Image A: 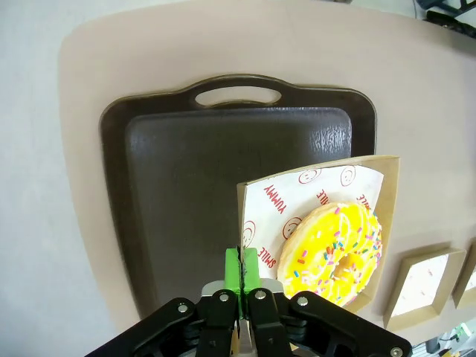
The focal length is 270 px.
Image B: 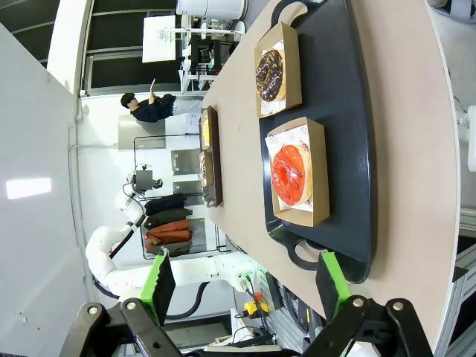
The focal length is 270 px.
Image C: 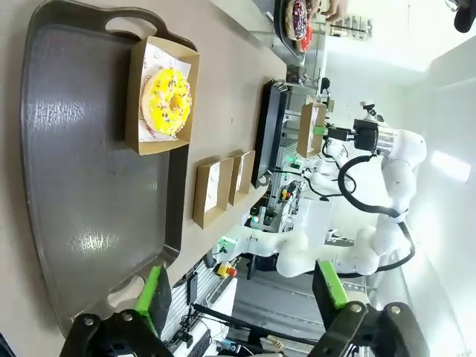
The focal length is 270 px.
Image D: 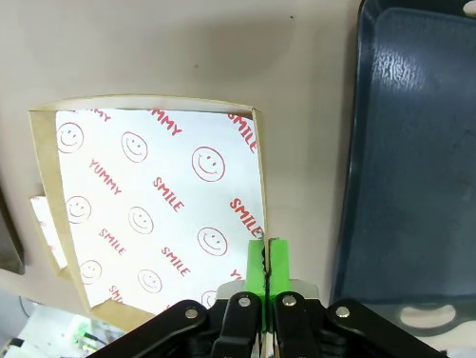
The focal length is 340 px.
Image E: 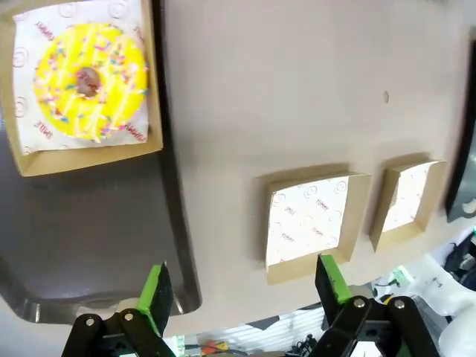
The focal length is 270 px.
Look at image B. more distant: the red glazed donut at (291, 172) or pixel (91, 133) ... pixel (91, 133)
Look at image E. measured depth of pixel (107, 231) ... 265mm
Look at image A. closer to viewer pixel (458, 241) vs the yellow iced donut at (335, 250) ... the yellow iced donut at (335, 250)
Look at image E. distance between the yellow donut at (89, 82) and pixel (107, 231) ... 163mm
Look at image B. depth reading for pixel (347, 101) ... 302mm
